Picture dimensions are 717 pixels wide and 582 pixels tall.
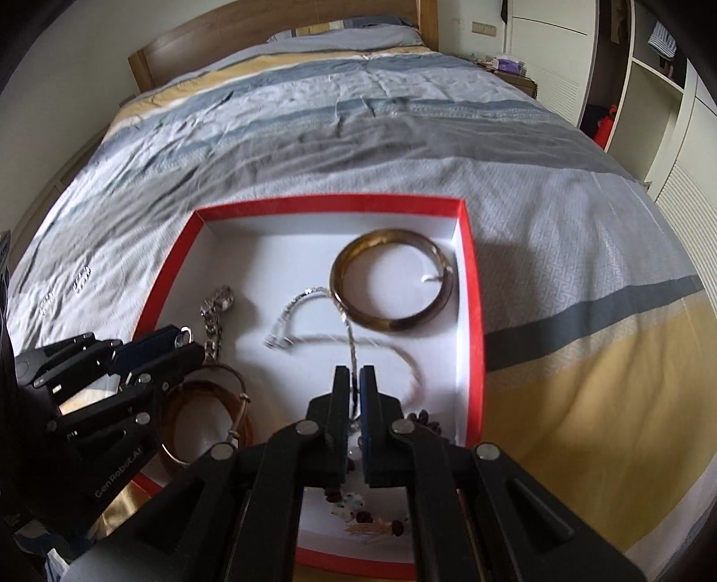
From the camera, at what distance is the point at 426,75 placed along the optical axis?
492 mm

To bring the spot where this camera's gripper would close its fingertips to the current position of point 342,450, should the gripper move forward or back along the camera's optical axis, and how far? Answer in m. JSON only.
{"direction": "back", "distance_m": 0.055}

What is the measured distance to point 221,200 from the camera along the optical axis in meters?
0.257

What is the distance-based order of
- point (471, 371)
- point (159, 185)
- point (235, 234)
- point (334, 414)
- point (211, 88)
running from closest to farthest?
1. point (334, 414)
2. point (471, 371)
3. point (235, 234)
4. point (159, 185)
5. point (211, 88)

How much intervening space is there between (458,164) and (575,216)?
12.8 cm

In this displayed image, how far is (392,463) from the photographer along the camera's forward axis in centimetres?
6.9

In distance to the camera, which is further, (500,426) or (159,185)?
(159,185)

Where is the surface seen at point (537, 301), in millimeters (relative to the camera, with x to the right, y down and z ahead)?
(121, 0, 152)

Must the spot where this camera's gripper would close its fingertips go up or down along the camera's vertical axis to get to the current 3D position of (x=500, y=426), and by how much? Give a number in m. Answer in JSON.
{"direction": "down", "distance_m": 0.031}

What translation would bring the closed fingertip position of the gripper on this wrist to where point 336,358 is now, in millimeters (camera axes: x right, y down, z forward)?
(-11, -3, 27)

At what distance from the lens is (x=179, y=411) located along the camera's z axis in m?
0.147

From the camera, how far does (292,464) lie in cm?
6.3

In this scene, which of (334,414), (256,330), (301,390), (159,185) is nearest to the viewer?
(334,414)

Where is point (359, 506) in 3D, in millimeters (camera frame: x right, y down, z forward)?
(3, 101, 108)

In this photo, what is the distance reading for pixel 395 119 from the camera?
0.318m

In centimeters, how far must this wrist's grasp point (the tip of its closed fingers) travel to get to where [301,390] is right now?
4.0

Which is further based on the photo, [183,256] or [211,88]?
[211,88]

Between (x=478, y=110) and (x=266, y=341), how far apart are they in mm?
462

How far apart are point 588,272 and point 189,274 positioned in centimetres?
30.9

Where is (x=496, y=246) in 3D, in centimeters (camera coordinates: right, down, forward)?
(10.4, -4.0, 17.9)

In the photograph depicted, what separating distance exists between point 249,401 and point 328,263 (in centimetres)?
10.4

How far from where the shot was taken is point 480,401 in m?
0.101

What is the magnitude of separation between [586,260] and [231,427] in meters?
0.274

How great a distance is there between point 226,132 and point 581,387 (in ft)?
1.914

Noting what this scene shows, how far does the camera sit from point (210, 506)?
4.5 centimetres

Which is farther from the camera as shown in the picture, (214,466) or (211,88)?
(211,88)

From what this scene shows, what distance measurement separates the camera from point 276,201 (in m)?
0.179
